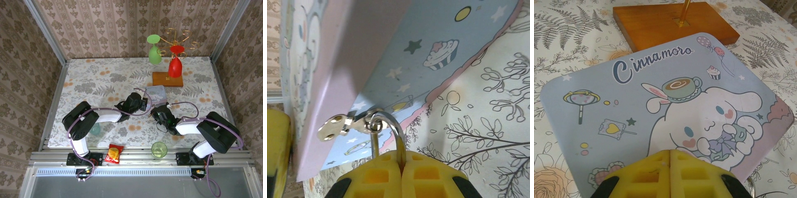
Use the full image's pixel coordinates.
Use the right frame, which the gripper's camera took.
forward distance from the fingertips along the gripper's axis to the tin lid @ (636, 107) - 3 cm
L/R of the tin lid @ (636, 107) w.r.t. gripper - left
